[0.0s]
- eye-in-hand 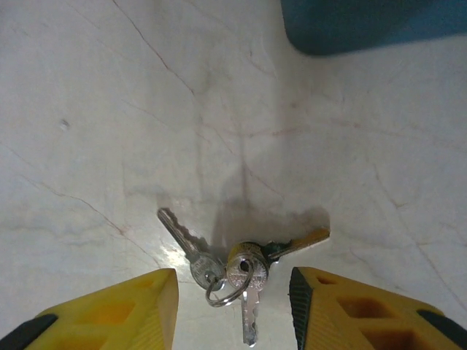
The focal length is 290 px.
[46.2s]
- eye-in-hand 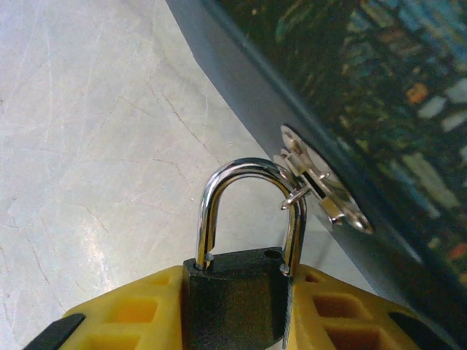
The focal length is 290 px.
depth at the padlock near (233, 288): 0.077 m
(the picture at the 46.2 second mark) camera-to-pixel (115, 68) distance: 0.134 m
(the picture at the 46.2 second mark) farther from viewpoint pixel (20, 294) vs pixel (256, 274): Pixel (20, 294)
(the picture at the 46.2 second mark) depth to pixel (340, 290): 0.072 m
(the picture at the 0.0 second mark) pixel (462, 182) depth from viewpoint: 0.092 m
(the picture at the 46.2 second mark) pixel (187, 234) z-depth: 0.118 m
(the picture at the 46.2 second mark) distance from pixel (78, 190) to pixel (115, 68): 0.059 m
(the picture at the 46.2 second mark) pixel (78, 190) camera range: 0.128 m
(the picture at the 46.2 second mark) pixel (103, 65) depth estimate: 0.135 m
